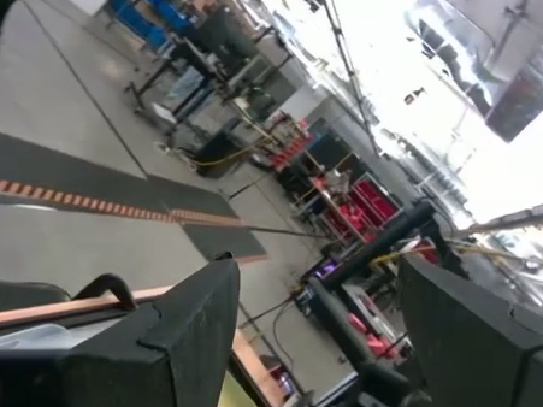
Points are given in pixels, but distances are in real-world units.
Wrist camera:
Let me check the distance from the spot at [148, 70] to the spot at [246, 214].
Approx. 2.33 metres.
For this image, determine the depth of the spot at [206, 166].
Approx. 4.36 metres.
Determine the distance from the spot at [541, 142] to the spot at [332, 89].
Approx. 2.59 metres.
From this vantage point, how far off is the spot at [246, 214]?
Approx. 4.58 metres.
